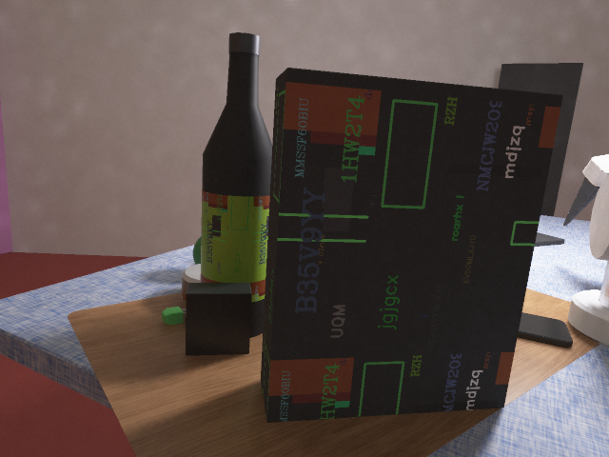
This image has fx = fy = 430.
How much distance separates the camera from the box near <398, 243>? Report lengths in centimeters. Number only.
30.6
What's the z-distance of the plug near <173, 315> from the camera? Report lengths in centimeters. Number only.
46.4
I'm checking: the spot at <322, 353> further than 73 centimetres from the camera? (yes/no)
no
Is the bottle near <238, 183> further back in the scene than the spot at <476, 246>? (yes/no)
yes
